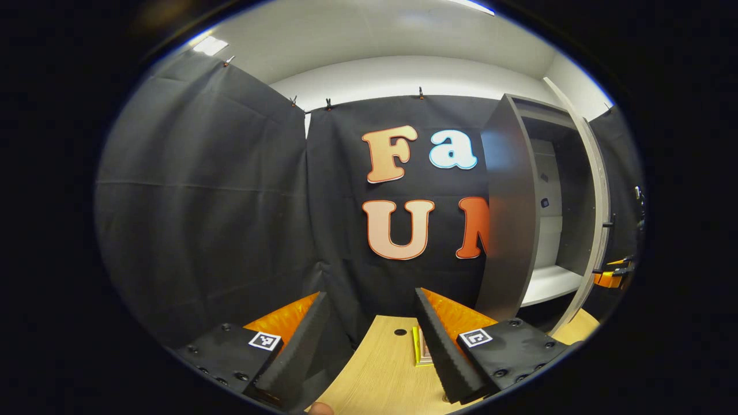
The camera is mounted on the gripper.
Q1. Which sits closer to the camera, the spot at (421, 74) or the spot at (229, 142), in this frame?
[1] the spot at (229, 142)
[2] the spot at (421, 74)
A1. 1

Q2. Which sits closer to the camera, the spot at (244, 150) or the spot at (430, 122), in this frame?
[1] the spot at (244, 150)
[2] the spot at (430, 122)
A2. 1

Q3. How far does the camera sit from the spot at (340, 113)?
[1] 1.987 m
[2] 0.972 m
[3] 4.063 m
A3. 2

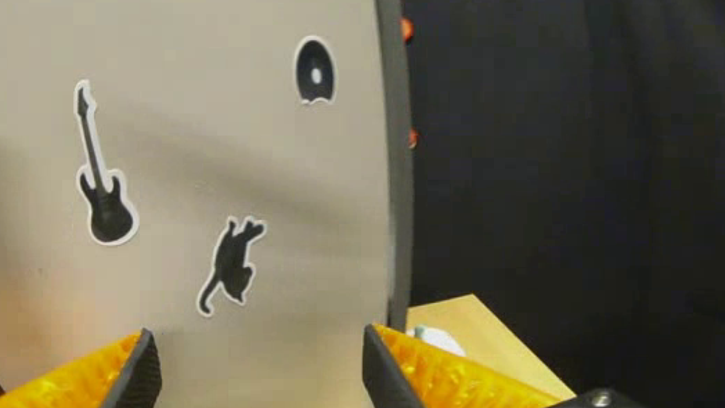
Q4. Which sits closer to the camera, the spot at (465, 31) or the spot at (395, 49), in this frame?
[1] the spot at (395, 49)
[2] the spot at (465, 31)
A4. 1

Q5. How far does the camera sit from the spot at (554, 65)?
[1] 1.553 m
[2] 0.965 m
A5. 2

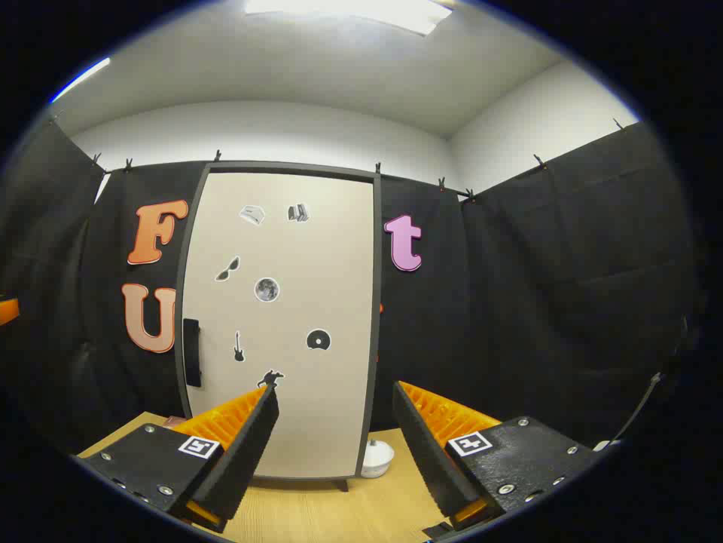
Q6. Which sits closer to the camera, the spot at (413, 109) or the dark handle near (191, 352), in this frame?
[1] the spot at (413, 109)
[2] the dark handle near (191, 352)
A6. 2

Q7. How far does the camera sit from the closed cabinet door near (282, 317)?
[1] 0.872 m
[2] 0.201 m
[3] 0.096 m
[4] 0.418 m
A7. 4

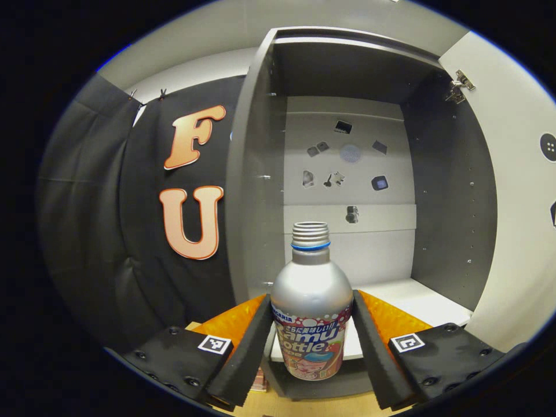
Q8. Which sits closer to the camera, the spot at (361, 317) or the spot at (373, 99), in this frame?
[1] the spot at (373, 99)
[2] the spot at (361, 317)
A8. 2

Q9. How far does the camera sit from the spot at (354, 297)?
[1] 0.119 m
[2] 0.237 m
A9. 1

